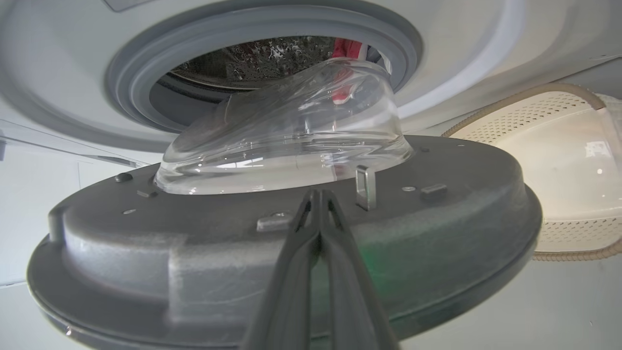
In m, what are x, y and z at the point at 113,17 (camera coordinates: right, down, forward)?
(-0.112, -0.100, 0.131)

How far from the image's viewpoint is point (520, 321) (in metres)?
0.434

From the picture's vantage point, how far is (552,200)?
380 millimetres

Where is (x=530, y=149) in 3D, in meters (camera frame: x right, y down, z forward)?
(0.355, -0.069, 0.370)

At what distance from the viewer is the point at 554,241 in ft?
1.225

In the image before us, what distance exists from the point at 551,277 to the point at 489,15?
44.6 centimetres

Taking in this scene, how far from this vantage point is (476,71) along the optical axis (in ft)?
0.771

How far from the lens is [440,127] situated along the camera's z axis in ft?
1.387

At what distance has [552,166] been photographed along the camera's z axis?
0.374 meters

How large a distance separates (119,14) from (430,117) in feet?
1.291

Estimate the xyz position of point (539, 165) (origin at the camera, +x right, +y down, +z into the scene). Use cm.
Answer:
(38.7, -4.5, 38.8)

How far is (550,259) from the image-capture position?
0.377 meters

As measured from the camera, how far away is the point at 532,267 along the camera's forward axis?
0.417 m

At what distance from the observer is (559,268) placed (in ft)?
1.233
